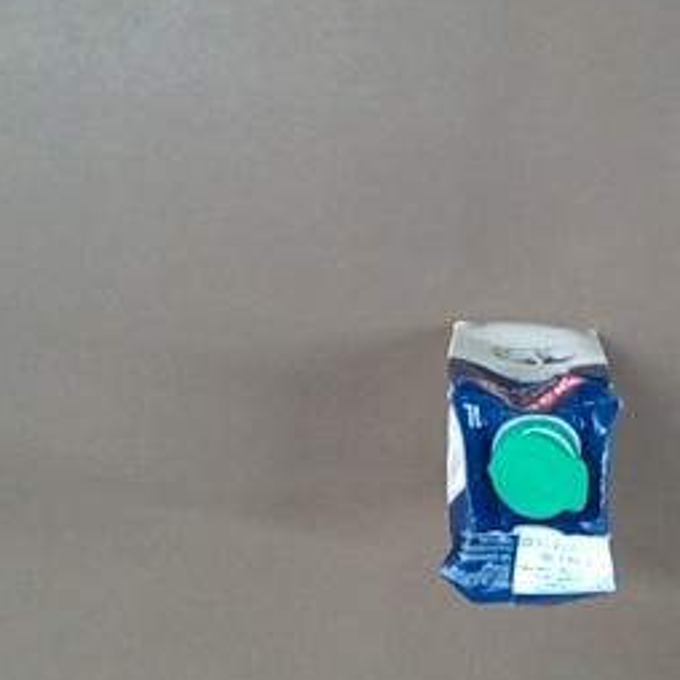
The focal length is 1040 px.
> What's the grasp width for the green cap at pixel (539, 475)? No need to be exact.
approx. 3 cm
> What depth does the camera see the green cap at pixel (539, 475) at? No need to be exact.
approx. 35 cm
